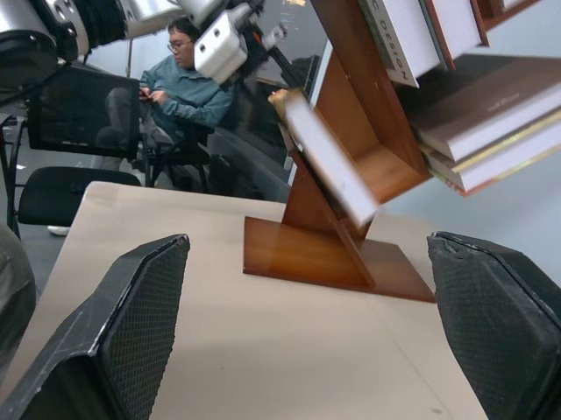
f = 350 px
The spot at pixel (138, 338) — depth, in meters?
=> The spot at pixel (138, 338) has a depth from the camera of 0.068 meters.
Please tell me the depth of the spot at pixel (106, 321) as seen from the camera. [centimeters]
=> The z-distance from the camera to the spot at pixel (106, 321) is 6.1 centimeters.
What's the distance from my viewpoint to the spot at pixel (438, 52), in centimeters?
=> Relative to the camera, the spot at pixel (438, 52) sits at a depth of 33.4 centimeters.
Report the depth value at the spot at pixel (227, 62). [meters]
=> In this image, the depth of the spot at pixel (227, 62) is roughly 0.314 meters.
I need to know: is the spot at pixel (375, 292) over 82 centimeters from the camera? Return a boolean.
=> False
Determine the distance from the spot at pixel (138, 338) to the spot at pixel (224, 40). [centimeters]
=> A string stretched from the spot at pixel (138, 338) to the spot at pixel (224, 40) would measure 28.8 centimeters.
